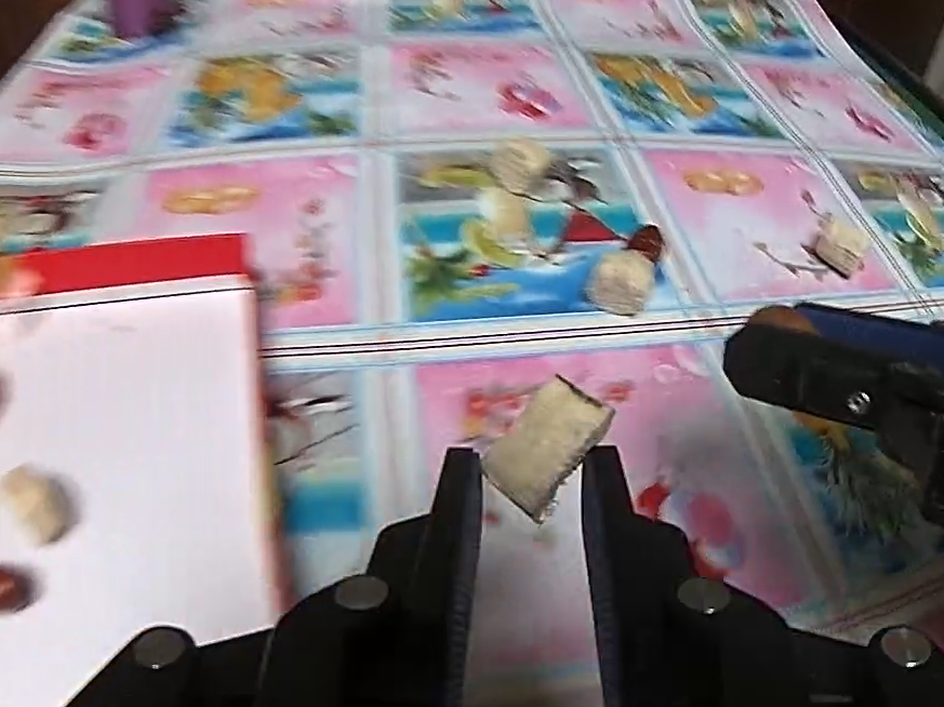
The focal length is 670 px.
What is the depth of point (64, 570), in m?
0.166
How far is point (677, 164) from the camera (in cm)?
38.6
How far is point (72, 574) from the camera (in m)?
0.166
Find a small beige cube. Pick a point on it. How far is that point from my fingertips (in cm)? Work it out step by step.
Where the fingertips would meet: pixel (524, 476), depth ≈ 13.1 cm
Small beige cube: pixel (547, 441), depth ≈ 12.1 cm
Forward = object depth - fingertip depth = 12.1 - 13.1 = -1.0 cm
Right of the fingertips ≈ 0.4 cm
Down from the fingertips ≈ -0.9 cm
Distance = sqrt(forward^2 + right^2 + down^2) = sqrt((-1.0)^2 + 0.4^2 + (-0.9)^2) = 1.4 cm
